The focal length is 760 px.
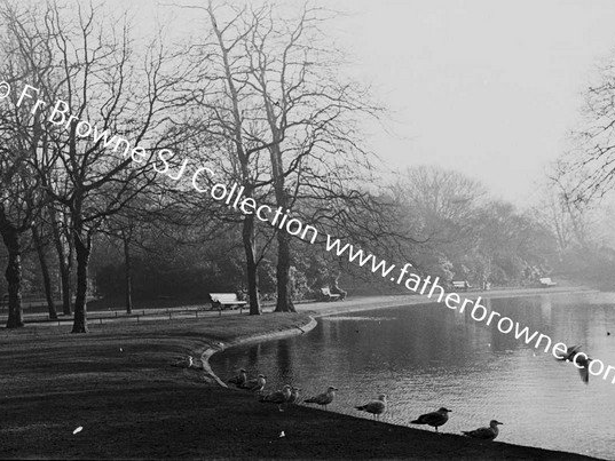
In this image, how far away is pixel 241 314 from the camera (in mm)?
45903

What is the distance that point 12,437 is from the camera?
11.3 metres

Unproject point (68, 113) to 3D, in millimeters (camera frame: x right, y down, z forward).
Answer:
(-10391, -5071, 32915)

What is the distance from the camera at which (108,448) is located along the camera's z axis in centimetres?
1114

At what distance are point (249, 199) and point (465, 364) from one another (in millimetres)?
18907

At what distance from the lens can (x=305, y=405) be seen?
17485 mm

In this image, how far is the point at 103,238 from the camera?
236 feet

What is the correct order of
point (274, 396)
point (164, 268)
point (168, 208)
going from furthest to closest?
point (164, 268) > point (168, 208) > point (274, 396)

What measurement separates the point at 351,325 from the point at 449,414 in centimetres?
2612

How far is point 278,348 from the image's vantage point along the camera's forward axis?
103 ft

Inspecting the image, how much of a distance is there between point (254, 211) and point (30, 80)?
46.1 feet

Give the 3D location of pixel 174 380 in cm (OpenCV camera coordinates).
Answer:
(-341, 385, 1943)

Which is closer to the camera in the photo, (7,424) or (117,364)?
(7,424)

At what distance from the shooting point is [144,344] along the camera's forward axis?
1059 inches

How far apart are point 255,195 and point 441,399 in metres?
32.7

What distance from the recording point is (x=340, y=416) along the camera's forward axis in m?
15.2

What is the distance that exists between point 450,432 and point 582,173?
20.0 meters

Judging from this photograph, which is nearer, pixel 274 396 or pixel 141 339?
pixel 274 396

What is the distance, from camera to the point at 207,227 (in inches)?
2373

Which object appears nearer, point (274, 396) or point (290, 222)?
point (274, 396)

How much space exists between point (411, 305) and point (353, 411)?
51.1 m

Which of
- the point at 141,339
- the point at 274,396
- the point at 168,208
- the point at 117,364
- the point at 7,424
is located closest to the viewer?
the point at 7,424

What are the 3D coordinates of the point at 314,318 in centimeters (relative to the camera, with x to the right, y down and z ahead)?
(43, 556, 4769)
